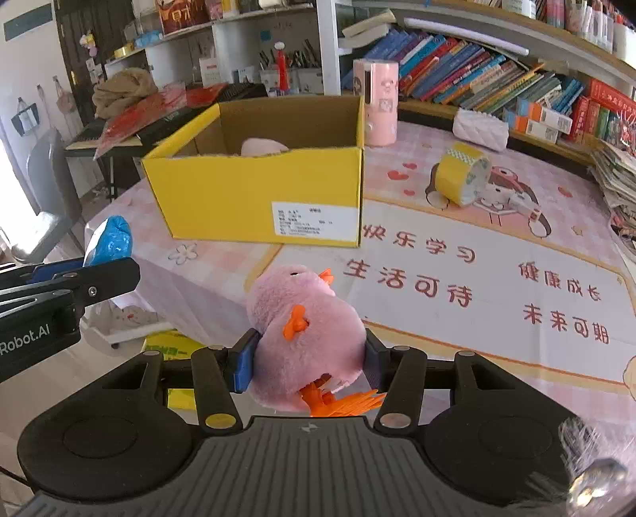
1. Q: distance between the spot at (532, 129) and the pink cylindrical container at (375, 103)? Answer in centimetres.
41.4 centimeters.
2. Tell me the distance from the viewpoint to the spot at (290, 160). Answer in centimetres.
26.4 centimeters.
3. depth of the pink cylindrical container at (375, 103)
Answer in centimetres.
46.3 centimeters.
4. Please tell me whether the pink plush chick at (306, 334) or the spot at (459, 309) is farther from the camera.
The spot at (459, 309).
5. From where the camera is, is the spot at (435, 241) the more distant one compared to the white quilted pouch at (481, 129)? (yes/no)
No.
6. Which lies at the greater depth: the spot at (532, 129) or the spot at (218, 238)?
The spot at (532, 129).
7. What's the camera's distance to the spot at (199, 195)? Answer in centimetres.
30.5 centimeters.
